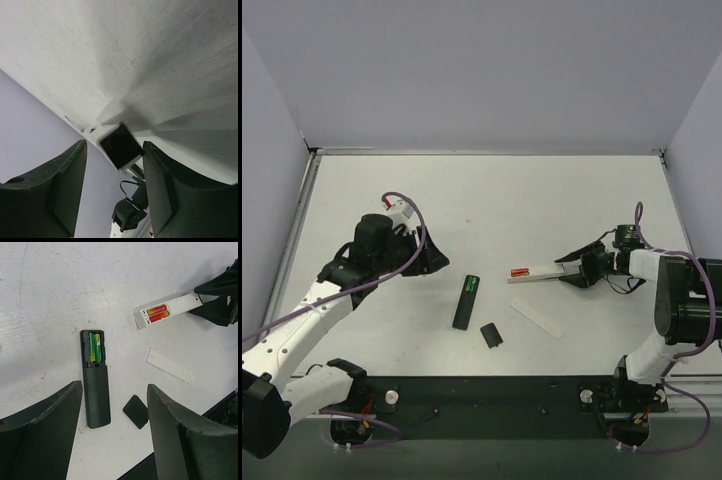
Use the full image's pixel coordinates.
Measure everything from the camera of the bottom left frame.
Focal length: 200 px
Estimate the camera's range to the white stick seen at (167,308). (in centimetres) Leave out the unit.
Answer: 36.6
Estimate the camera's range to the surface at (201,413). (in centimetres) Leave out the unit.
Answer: 47.2
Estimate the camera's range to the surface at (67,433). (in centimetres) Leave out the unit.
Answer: 11.3
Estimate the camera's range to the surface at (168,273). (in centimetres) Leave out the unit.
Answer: 39.8
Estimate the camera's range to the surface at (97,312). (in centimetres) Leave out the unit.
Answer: 31.4
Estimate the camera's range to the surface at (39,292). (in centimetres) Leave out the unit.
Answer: 26.5
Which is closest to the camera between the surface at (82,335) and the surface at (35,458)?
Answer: surface at (35,458)
